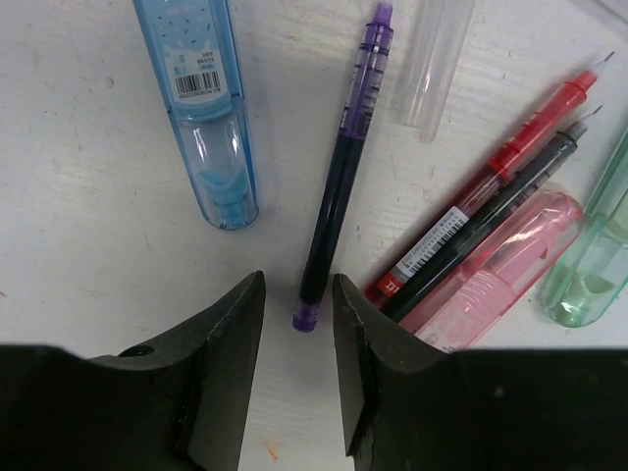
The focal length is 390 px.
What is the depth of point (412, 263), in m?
0.140
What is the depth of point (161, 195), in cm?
14.0
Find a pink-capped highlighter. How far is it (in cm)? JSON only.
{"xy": [476, 294], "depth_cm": 14.0}
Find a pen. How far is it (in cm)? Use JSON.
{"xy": [369, 69], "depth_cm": 11.9}
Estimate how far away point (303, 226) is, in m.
0.144
